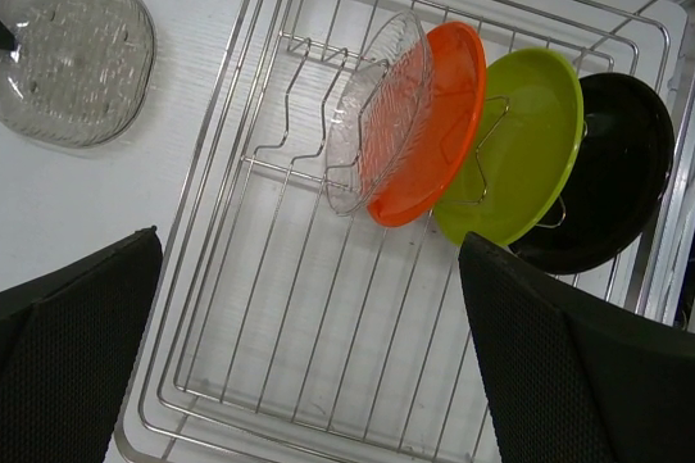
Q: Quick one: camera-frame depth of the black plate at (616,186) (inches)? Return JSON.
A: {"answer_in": 12.7}
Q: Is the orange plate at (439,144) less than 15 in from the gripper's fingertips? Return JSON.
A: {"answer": true}
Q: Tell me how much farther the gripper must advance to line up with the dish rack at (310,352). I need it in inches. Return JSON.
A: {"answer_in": 3.1}
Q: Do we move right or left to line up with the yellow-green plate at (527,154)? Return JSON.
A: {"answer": "right"}
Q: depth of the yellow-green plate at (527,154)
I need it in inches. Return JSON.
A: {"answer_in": 13.1}
